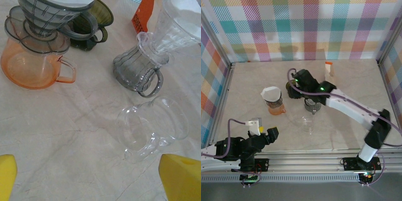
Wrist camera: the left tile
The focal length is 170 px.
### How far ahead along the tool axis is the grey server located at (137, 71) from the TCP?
27.5 cm

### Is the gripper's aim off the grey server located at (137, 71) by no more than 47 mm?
nope

